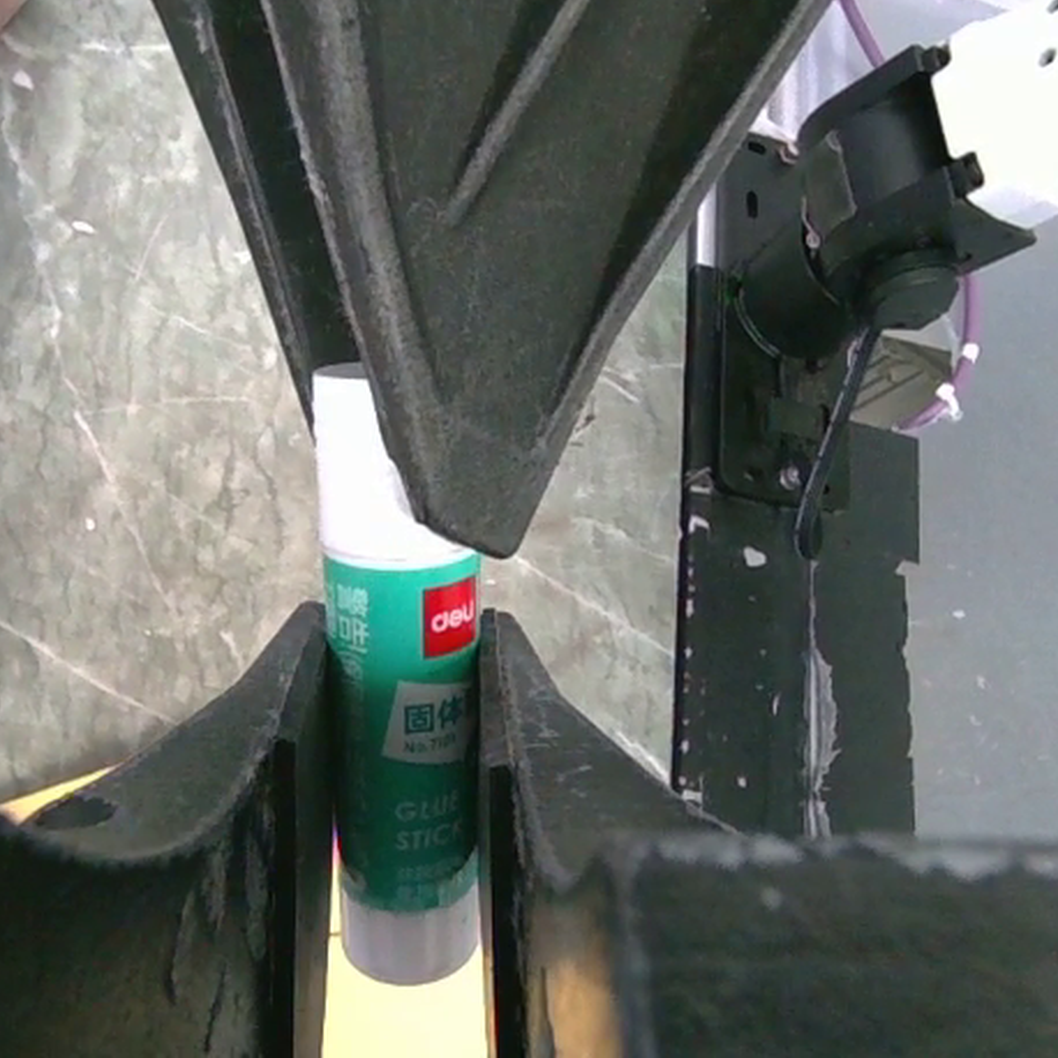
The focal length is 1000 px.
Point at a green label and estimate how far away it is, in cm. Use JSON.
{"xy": [398, 608], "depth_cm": 11.6}
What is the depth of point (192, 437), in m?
0.409
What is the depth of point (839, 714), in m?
0.449
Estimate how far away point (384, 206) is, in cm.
9.6
